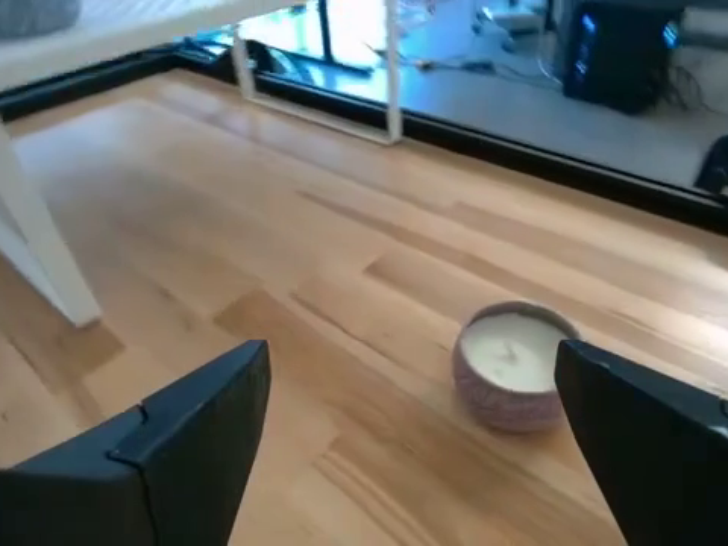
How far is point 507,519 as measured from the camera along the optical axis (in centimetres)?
20.5

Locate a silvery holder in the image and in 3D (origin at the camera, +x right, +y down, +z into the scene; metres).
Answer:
(516, 364), at (0.072, 0.043, 0.230)

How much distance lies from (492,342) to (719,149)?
272mm

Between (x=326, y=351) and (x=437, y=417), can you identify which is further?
(x=326, y=351)

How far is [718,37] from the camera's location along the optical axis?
256.4cm

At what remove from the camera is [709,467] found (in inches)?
2.52

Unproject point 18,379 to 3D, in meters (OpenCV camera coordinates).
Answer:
(-0.196, 0.061, 0.283)

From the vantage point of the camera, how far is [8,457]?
24.5 centimetres

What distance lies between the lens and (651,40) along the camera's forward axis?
2360 mm

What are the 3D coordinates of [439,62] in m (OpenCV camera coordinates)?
(0.503, -1.404, 3.269)

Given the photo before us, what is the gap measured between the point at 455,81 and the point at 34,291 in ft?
9.949

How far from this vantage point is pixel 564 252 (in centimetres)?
33.8

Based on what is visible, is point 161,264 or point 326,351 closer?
point 326,351

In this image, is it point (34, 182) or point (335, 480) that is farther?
point (34, 182)

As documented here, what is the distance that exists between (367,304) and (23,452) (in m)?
0.196

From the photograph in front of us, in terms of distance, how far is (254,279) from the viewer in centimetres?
33.7

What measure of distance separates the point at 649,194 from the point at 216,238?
12.98 inches

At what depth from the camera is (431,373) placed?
26.6 centimetres
